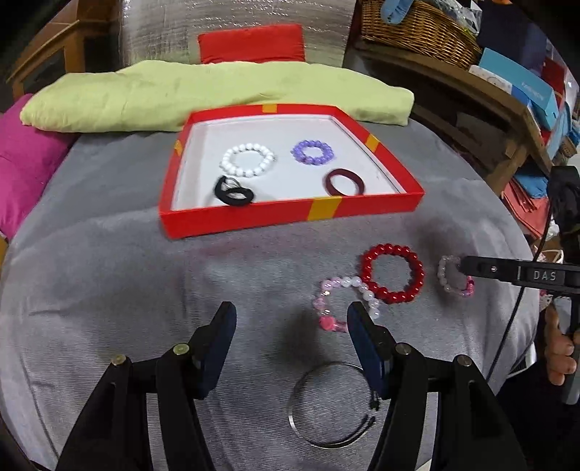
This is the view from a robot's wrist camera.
the spot at pixel <347, 421> depth value:
11 centimeters
nearest pick (the spot at pixel <417, 296>, the spot at pixel <301, 74>):
The spot at pixel <417, 296>
viewer distance to the spot at pixel <187, 145>:
26 centimeters
